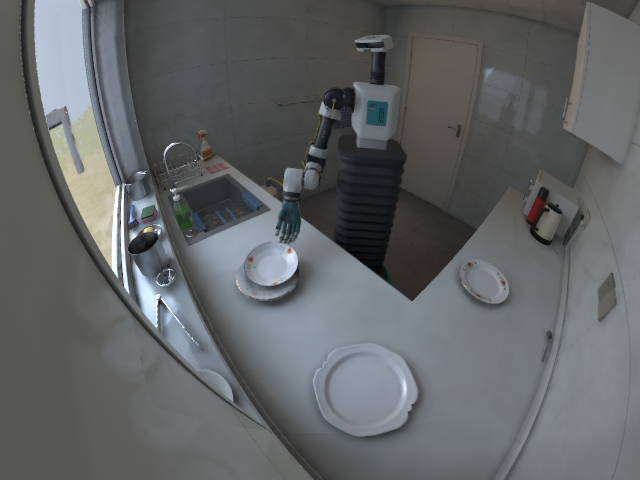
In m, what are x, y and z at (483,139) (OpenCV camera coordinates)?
(1.687, -1.037, 2.004)

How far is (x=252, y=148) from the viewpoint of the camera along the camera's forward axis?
212.6 cm

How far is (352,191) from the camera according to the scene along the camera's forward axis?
3.606 feet

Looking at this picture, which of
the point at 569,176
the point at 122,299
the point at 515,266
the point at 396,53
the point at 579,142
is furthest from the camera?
the point at 396,53

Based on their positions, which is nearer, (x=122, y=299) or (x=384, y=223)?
(x=122, y=299)

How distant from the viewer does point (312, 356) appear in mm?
654

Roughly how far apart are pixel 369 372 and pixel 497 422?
0.44 meters

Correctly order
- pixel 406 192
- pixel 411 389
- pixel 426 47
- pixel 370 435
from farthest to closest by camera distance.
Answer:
pixel 406 192, pixel 426 47, pixel 411 389, pixel 370 435

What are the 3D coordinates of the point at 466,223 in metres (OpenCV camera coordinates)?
(1.750, -0.197, 2.581)

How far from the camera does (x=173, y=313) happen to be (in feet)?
1.73

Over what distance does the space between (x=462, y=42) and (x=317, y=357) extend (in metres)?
2.91

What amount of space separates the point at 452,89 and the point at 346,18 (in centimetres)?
135.6

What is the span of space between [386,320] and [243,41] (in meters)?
2.18

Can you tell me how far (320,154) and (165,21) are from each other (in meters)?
1.61

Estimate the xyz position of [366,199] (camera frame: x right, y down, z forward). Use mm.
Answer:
(217, -189, 1123)

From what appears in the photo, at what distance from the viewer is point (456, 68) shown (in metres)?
1.84

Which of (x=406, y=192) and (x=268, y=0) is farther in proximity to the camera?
(x=406, y=192)

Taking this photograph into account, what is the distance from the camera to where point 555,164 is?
1.47 m

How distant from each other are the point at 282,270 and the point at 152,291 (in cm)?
45.5

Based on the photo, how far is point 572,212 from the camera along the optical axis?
0.97 m

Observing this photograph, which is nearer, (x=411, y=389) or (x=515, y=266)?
(x=411, y=389)

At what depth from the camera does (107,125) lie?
88.4 cm

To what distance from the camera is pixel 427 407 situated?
1.694 ft
